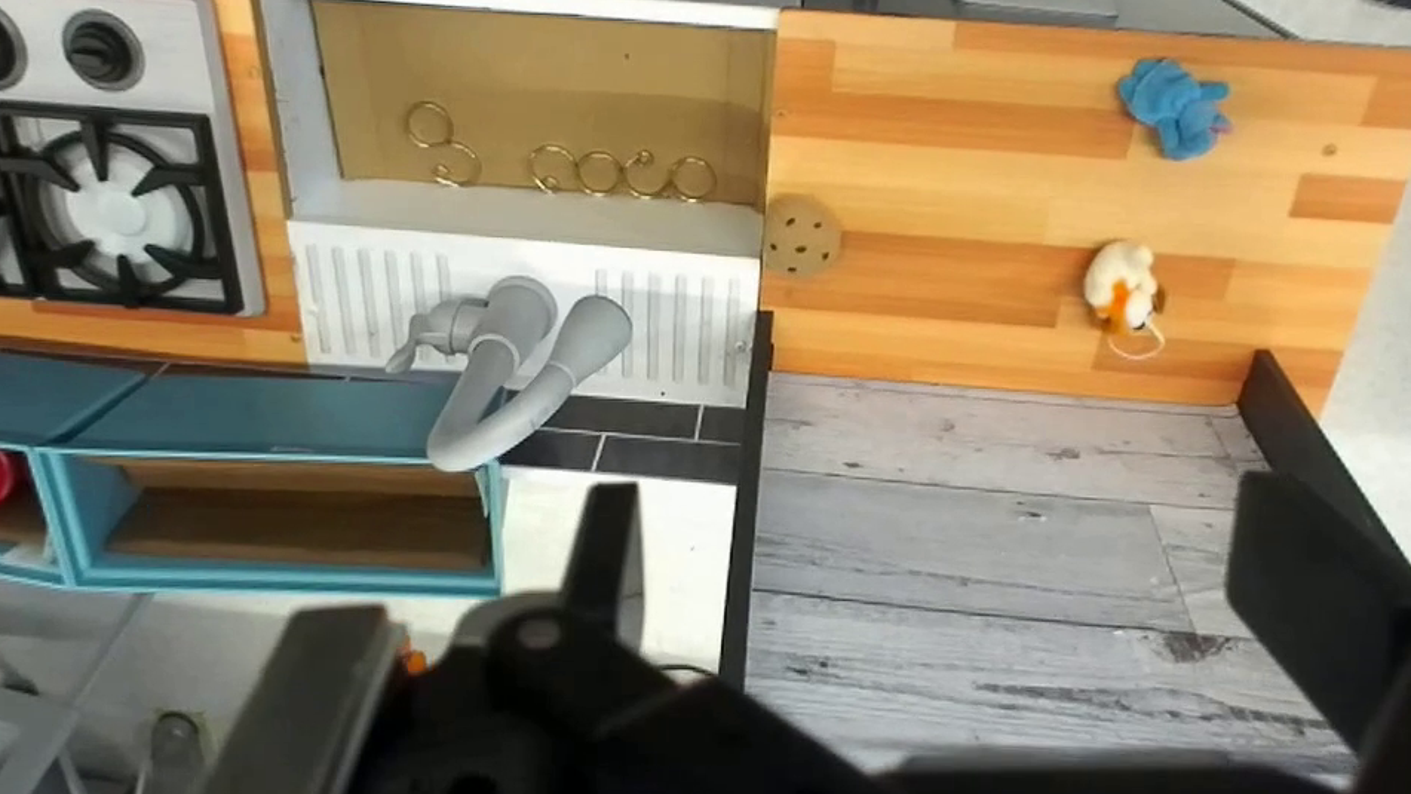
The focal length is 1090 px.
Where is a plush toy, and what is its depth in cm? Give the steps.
Position in the image: (1169, 98)
Edge pixels: (1137, 62), (1214, 139)
Apparent size = √((1214 - 1137)² + (139 - 62)²) = 109 px
True size ≈ 6.9 cm
Distance = focal length · true size / apparent size = 1090 · 6.9 / 109 = 69.0 cm
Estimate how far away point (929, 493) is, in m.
0.71
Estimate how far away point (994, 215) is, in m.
0.73
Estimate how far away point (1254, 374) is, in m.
0.78
